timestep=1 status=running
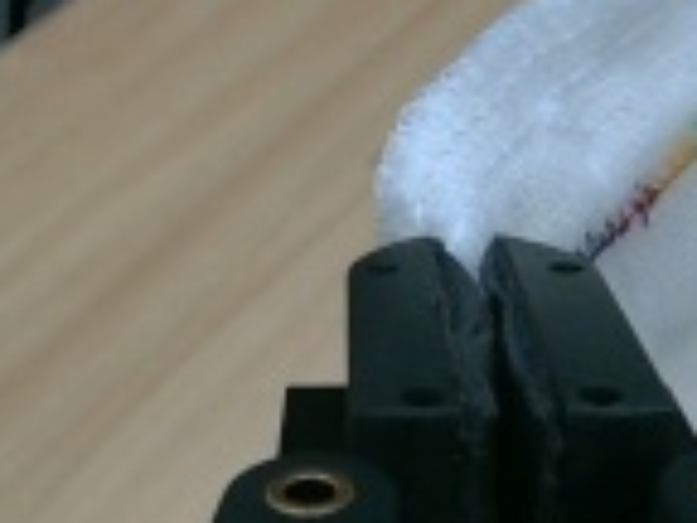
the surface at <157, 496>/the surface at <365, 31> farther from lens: surface at <365, 31>
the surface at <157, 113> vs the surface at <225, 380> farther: surface at <157, 113>
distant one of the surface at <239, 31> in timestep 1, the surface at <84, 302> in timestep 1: surface at <239, 31> in timestep 1
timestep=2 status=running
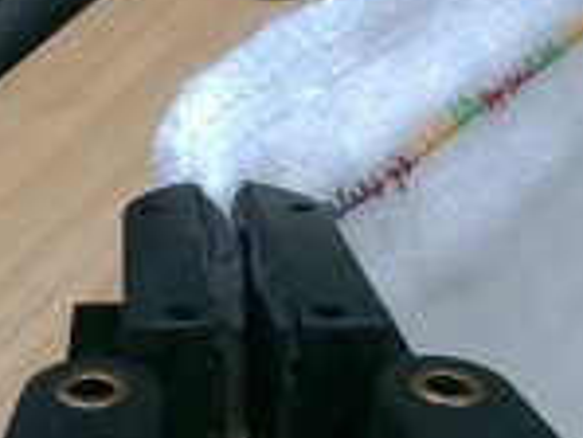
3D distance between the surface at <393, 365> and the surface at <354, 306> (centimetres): 0.7
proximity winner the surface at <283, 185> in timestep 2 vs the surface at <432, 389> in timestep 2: surface at <432, 389> in timestep 2
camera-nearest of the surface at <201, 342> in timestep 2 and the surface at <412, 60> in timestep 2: surface at <201, 342> in timestep 2
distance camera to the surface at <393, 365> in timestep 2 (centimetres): 7.7
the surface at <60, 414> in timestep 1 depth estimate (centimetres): 30.6
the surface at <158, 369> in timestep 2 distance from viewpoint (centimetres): 7.9
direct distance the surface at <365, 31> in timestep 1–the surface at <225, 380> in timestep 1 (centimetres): 16.7
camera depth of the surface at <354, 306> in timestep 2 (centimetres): 8.1
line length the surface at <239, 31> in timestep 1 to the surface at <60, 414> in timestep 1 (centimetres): 18.4
